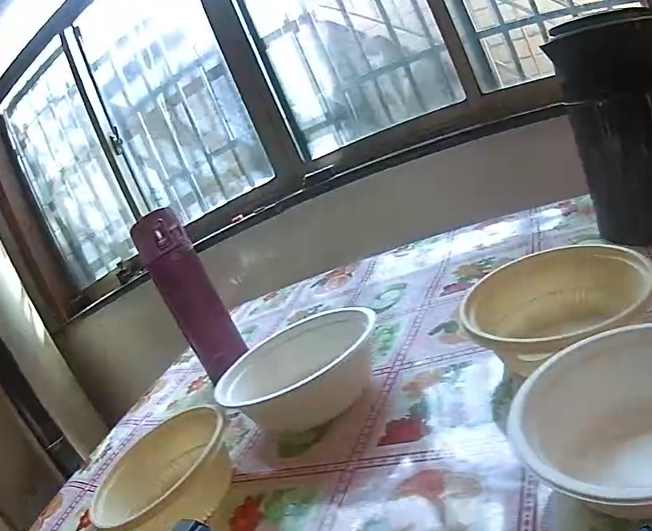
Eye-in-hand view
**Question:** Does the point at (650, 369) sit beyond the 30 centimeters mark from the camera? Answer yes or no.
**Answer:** No

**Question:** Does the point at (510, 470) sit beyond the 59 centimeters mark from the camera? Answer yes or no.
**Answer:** No

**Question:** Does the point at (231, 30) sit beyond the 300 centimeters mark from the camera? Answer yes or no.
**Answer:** No

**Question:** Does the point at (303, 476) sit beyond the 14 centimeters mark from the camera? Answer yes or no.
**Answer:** Yes

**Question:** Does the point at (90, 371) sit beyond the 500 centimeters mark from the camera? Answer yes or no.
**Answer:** No

